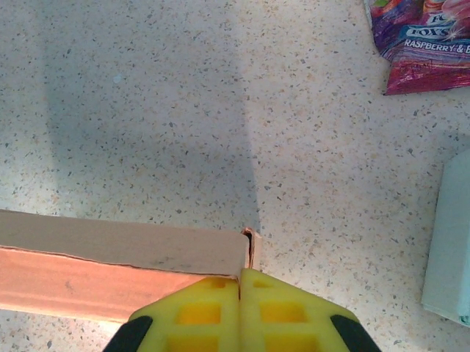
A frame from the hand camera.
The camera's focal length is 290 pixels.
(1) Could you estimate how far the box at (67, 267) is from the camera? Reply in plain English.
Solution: Roughly 0.101 m from the viewpoint.
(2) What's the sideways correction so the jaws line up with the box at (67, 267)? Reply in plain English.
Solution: Close to 0.061 m left.
